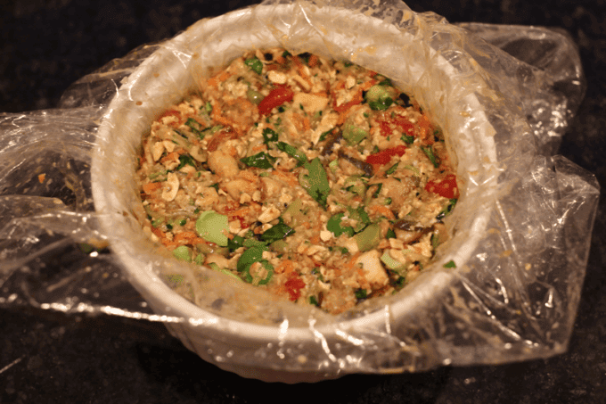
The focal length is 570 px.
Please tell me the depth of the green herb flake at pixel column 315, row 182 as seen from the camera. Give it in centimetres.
20.9
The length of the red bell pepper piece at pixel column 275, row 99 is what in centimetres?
1.5
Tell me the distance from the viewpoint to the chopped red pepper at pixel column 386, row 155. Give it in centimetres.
20.8
